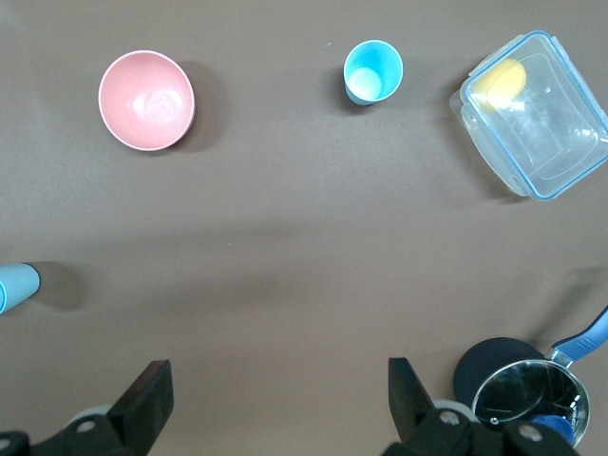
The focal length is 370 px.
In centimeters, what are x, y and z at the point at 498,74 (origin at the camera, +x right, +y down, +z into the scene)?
(26.3, -21.3, 50.0)

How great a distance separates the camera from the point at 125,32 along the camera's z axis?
1.791 feet

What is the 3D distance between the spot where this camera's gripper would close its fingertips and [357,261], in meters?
0.44

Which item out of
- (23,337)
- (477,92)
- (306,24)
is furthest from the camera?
(23,337)

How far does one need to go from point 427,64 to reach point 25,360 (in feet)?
2.69

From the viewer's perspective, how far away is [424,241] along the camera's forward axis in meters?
0.59

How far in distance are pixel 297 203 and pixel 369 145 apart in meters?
0.14

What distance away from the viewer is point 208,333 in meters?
0.61

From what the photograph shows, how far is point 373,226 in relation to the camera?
1.917 ft

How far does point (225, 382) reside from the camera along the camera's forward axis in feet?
2.06

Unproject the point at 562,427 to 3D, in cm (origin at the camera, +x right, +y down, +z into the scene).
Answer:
(36.4, 28.1, 51.8)

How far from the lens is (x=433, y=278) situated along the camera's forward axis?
1.955 ft

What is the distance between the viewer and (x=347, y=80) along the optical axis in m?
0.54

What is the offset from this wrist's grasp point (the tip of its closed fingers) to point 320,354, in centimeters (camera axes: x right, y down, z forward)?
(3.5, 15.1, 45.3)

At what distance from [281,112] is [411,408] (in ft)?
1.67

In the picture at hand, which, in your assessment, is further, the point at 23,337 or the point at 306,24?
the point at 23,337

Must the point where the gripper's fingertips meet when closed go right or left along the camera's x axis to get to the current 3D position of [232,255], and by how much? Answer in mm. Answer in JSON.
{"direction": "left", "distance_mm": 109}

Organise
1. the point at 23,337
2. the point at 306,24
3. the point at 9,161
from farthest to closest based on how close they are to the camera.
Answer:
1. the point at 23,337
2. the point at 9,161
3. the point at 306,24

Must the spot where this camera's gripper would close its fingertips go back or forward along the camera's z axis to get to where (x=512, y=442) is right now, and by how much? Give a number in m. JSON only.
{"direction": "back", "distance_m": 0.071}

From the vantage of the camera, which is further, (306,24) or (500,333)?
(500,333)

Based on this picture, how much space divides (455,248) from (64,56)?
0.68 metres

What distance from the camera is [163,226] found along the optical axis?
1.932 ft

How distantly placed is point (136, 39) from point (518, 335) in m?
0.77

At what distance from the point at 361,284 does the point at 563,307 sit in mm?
337

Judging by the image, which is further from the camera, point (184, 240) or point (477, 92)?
point (184, 240)

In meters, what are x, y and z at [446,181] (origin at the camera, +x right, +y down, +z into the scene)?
(0.220, -0.074, 0.573)

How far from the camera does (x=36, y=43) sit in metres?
0.55
